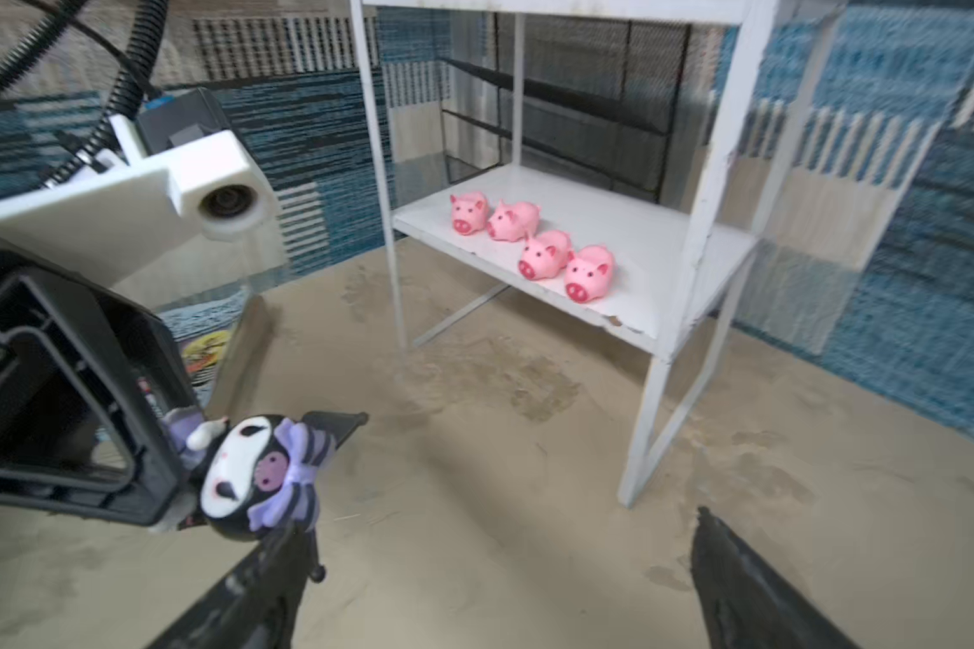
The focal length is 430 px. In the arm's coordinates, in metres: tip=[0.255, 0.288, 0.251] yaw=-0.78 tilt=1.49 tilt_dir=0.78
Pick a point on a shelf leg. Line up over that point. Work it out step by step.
Shelf leg: pixel (364, 65)
Going straight down, the gripper lands: below the picture
Offset right in the picture ~ -0.108 m
Offset up in the picture ~ 0.332 m
Picture right, in the arm's axes = (cos(yaw), sin(yaw)) = (cos(-0.78), sin(-0.78)) = (0.711, -0.703)
Picture up, in the arm's axes = (-sin(yaw), cos(yaw)) = (0.703, 0.711)
Move = offset right * picture right + offset up * picture up = -0.108 * (0.711, -0.703) + 0.332 * (0.703, 0.711) = (0.157, 0.312) m
New position = tip + move = (0.255, 0.288) + (0.157, 0.312) = (0.412, 0.600) m
Distance to move = sqrt(0.157**2 + 0.312**2) = 0.349 m
Lined up to begin with (within 0.02 m)? 0.349 >= 0.02, so no
